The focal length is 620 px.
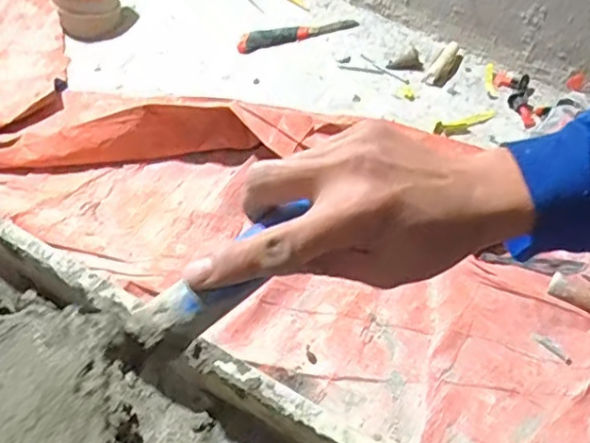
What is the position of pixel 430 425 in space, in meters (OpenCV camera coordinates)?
(0.139, 0.210, 0.636)

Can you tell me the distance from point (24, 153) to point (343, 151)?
0.68 metres

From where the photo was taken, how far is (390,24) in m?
1.10

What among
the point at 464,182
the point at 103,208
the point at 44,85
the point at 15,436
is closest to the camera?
the point at 15,436

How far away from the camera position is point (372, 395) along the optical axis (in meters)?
0.67

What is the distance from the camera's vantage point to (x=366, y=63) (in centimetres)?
104.1

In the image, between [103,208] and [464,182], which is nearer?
[464,182]

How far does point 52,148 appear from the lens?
33.99 inches

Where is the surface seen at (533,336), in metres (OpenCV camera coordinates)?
(0.273, 0.132, 0.707)

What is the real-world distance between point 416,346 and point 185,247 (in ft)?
1.00

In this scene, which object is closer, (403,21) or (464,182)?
(464,182)

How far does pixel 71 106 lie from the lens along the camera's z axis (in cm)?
96.5

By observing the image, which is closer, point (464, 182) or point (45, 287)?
point (464, 182)

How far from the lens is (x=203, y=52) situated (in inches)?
42.23

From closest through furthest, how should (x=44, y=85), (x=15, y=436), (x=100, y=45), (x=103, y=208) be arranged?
(x=15, y=436) < (x=103, y=208) < (x=44, y=85) < (x=100, y=45)

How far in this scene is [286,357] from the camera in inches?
27.27

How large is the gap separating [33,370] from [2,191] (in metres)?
0.69

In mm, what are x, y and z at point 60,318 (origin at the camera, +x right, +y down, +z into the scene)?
(-100, 41, 266)

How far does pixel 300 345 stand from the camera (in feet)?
2.31

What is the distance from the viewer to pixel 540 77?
0.97 meters

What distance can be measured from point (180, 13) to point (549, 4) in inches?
25.04

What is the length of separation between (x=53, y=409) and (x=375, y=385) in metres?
0.48

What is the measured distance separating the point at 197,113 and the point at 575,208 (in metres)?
0.62
